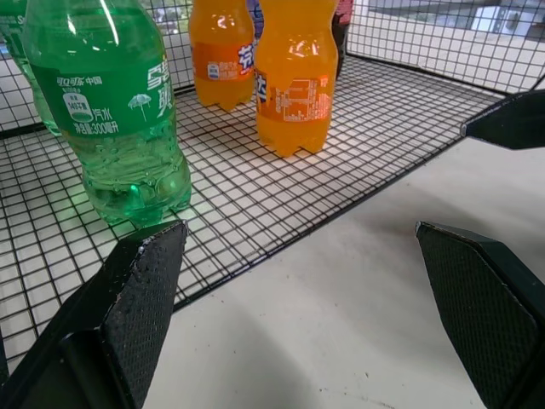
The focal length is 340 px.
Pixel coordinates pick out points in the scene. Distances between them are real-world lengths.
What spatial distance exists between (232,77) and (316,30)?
4.71 inches

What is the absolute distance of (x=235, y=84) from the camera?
0.331 m

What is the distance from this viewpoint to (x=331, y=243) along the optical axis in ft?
0.662

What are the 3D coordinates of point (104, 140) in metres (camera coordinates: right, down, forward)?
(-0.085, -0.033, 0.169)

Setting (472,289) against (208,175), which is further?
(208,175)

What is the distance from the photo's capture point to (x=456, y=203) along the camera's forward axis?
231mm

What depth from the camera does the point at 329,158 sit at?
279 millimetres

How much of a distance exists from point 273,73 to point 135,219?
137 millimetres

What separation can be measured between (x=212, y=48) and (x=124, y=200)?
0.591 ft

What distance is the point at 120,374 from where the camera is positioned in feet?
0.205

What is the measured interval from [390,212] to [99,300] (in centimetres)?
19.7

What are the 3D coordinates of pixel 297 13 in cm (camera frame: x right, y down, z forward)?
(1.7, -12.7, 21.9)

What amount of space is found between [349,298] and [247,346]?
0.057 metres

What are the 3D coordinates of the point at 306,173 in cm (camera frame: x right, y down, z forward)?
(2.6, -2.5, 26.2)

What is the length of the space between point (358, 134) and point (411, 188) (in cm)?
8.8

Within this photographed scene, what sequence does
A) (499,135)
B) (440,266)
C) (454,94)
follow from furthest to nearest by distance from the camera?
1. (454,94)
2. (499,135)
3. (440,266)

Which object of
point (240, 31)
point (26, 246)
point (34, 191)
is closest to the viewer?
point (26, 246)

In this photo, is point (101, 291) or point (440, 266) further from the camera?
point (440, 266)

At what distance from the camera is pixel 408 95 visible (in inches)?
15.17

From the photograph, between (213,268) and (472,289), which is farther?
(213,268)

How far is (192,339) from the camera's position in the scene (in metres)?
0.155

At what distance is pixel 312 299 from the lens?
0.171 m

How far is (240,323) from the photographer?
161 mm
